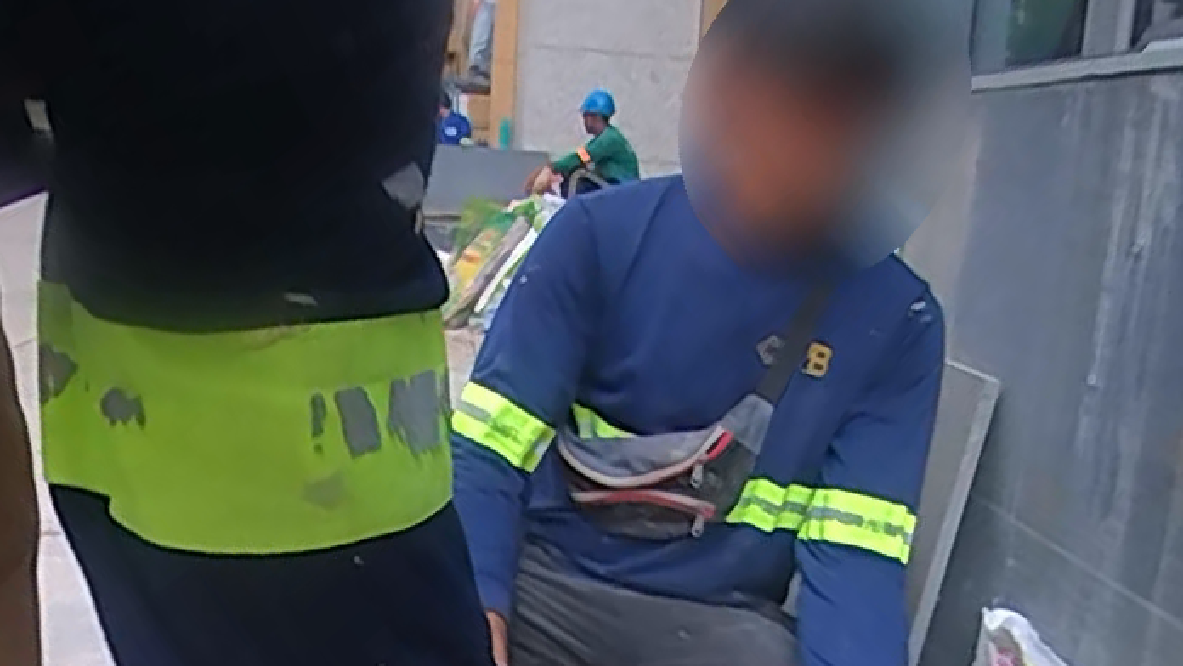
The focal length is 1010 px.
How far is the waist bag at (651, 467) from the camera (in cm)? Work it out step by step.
Opposite edges: (556, 450), (774, 409)
Actual size ~ 22.7 cm
Apparent size = sqrt((774 - 556)**2 + (450 - 409)**2) = 222 px
Distance from the camera = focal length * actual size / apparent size = 1010 * 22.7 / 222 = 103.3 cm
